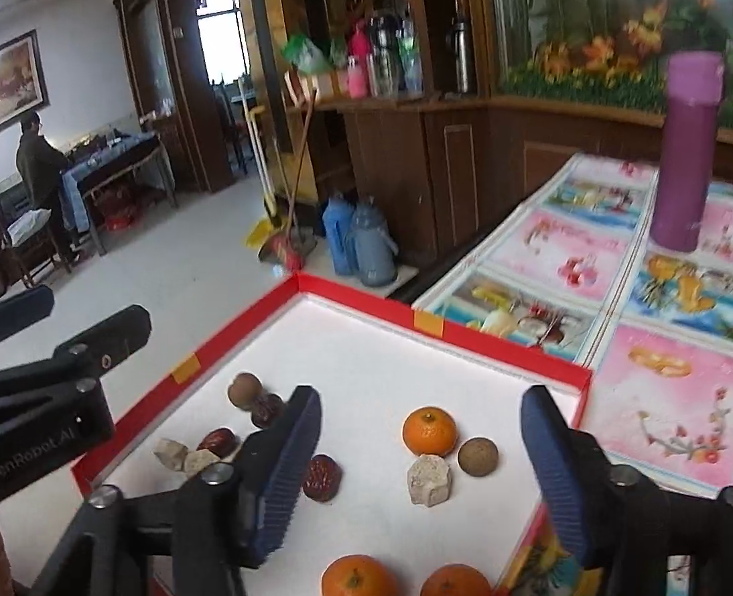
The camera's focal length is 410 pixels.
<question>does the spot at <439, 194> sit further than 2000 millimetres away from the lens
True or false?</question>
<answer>False.</answer>
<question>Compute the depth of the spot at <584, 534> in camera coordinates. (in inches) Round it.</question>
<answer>I'd estimate 2 inches.</answer>
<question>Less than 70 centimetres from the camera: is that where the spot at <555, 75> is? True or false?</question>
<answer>False.</answer>
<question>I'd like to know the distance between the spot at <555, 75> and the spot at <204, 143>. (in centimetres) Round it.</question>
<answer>My estimate is 312 centimetres.</answer>
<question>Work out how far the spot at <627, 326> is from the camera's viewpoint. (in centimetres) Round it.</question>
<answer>About 30 centimetres.</answer>
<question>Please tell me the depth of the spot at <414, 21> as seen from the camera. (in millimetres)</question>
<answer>It's about 1311 millimetres away.</answer>
